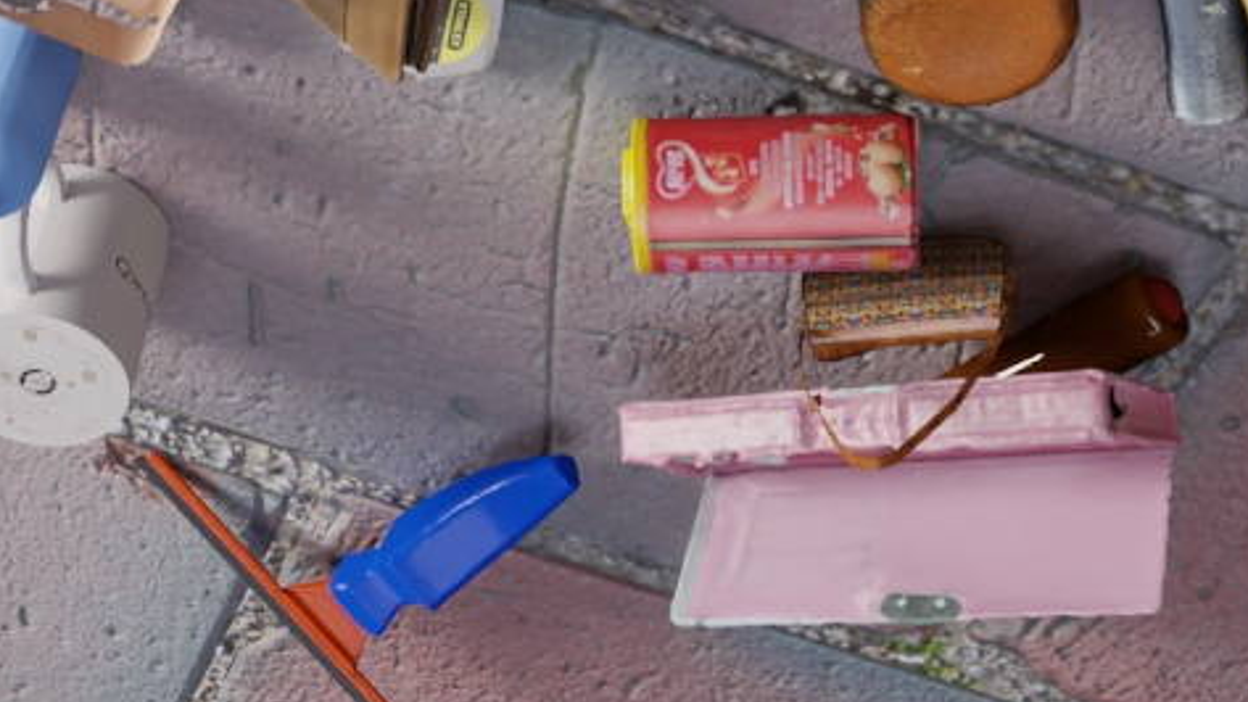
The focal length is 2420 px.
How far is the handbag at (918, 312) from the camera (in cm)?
99.4
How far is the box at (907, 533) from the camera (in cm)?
105.6
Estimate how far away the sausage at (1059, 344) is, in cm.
109.5
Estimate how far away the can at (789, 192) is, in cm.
102.6
